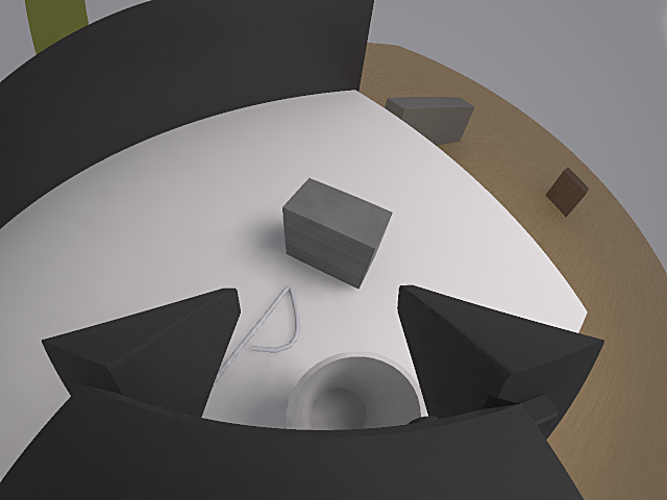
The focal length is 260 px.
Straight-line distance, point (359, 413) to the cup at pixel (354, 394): 1.7 cm.
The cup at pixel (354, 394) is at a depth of 19.3 cm.
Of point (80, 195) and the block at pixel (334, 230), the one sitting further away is point (80, 195).
